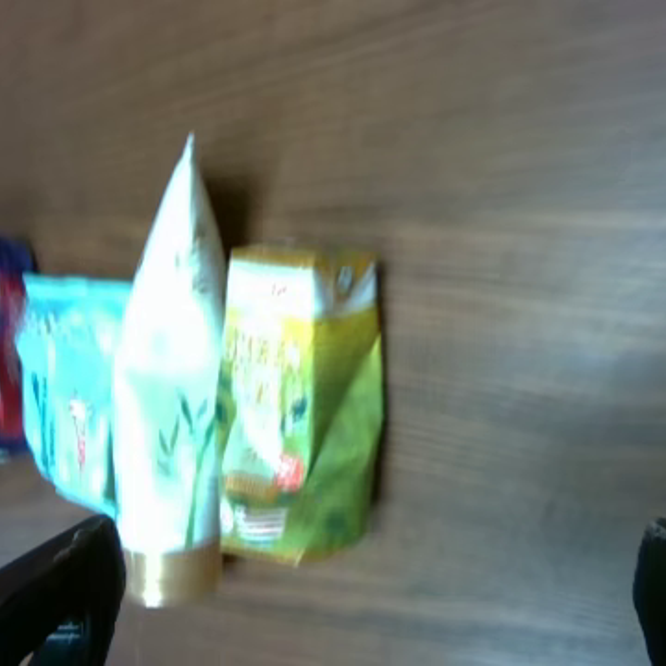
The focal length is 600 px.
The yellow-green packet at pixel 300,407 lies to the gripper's left.
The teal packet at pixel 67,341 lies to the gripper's left.
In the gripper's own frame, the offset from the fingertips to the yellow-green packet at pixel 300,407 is 3.2 cm left, 6.0 cm down and 13.9 cm forward.
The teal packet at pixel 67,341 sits 32.2 cm from the camera.
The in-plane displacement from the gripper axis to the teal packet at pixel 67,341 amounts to 16.7 cm left and 6.8 cm down.
